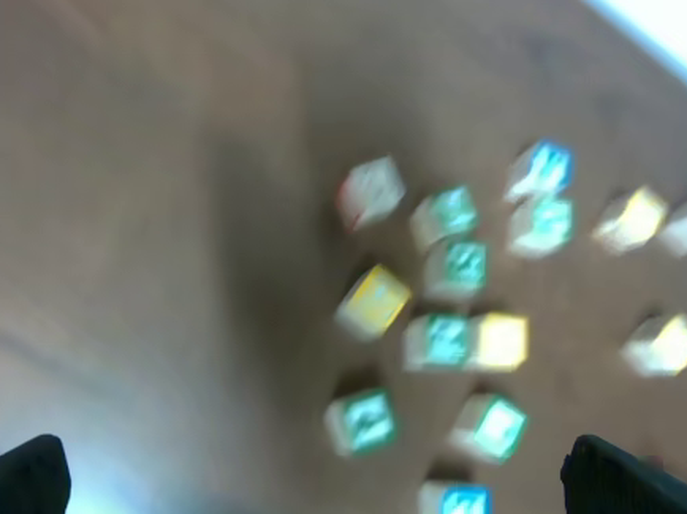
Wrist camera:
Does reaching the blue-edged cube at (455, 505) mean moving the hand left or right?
right

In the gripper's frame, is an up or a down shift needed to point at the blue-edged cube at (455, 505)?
down

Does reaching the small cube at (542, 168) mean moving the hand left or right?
right

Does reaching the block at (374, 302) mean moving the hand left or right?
right

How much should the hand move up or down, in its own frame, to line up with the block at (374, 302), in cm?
8.3 down

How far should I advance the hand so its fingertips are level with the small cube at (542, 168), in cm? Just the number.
31.2

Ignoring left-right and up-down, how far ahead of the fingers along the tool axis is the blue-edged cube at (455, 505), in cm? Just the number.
15.1

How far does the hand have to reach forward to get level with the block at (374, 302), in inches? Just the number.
8.6

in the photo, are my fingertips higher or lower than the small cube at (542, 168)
lower

